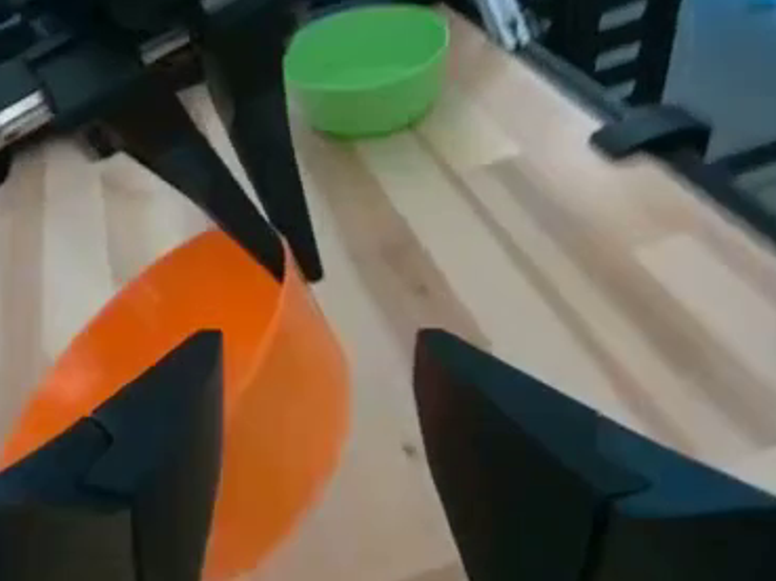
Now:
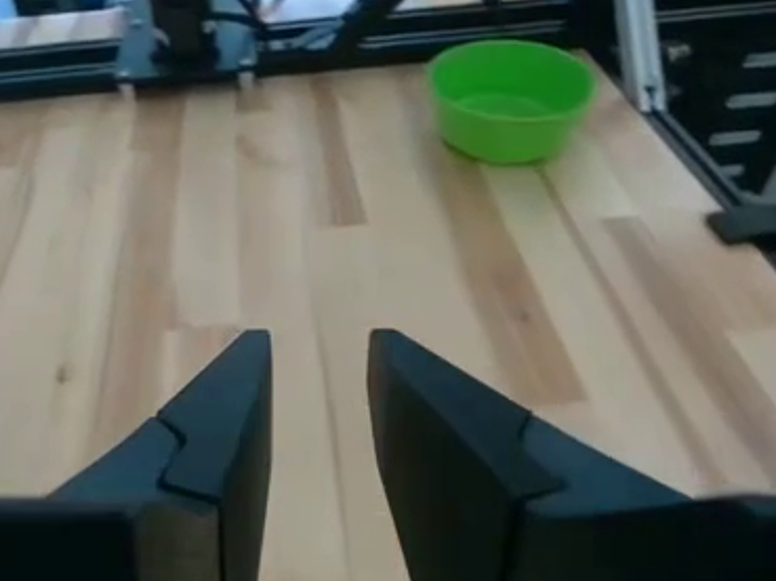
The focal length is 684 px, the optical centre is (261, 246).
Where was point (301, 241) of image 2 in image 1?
hidden
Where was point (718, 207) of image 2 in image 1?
[599, 125]
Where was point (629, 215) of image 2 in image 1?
[512, 155]
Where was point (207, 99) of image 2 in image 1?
[67, 149]
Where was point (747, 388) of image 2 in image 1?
[664, 305]
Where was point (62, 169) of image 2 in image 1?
out of view
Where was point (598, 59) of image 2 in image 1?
[459, 9]
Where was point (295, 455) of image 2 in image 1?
hidden
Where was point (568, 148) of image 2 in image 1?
[441, 103]
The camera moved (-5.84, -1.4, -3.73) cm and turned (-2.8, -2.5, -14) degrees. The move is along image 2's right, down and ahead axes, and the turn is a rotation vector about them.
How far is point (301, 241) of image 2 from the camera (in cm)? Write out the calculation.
In image 1: hidden, so can't triangulate
Estimated depth: about 45.4 cm
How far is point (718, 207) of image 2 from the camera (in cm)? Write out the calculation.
In image 1: (599, 125)
Lens distortion: small
With the camera's turn undone = (599, 125) rotated by (2.8, 2.5, 14) degrees = (663, 179)
Disparity in x = 663 - 718 = -55 px
Pixels from centre = 663 - 261 = 402 px
Depth = (focal length * move right - pixels from centre * move ahead) / disparity = (684 * (-5.84) - 402 * (-3.73)) / (-55) = (-3994.56 - (-1499.46)) / (-55) = -2495.1 / (-55) = 45.4 cm
